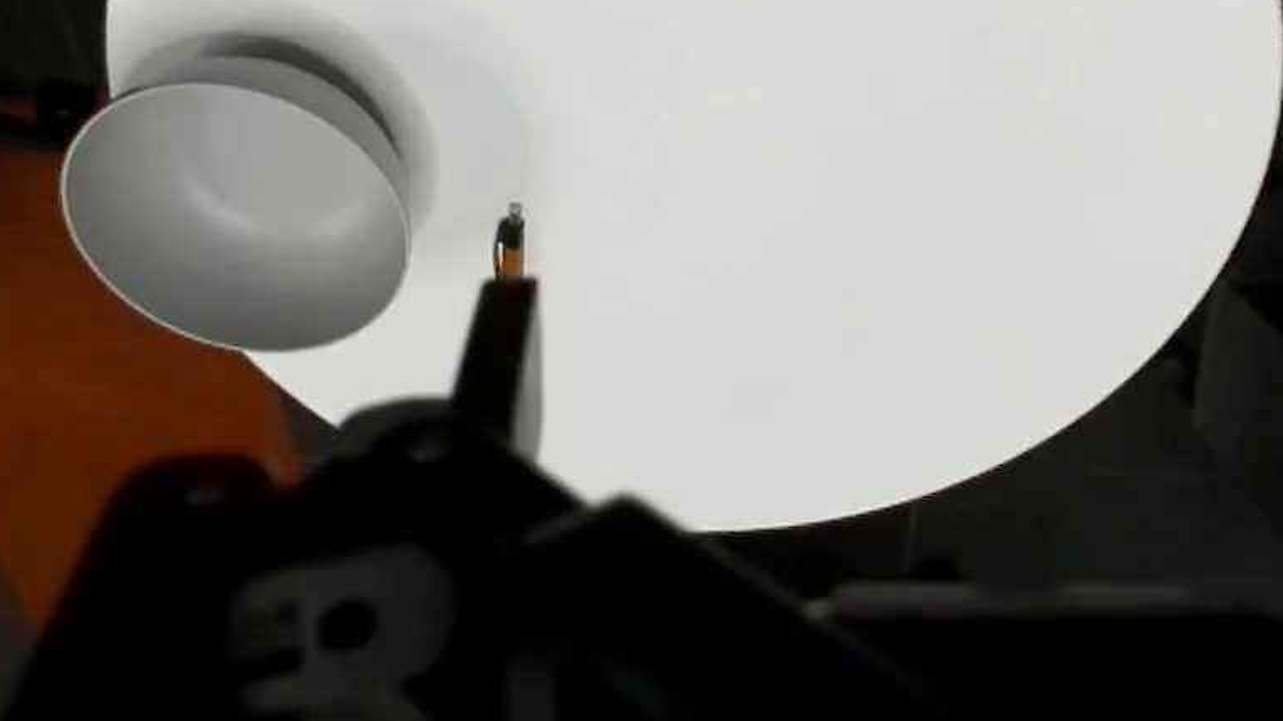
[request] Tell me the width of the light grey bowl at (235,170) in the real world. [inches] A rough figure will do. Leave out the unit.
[reply] 7
